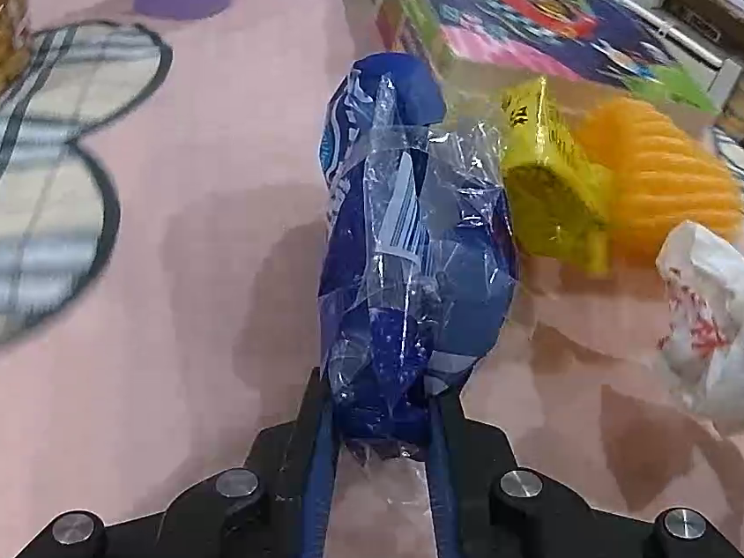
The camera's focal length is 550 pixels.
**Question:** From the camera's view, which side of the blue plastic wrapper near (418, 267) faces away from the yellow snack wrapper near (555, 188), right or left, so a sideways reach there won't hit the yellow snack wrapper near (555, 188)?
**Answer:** left

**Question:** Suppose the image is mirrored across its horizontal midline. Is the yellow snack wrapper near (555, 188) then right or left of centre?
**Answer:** right

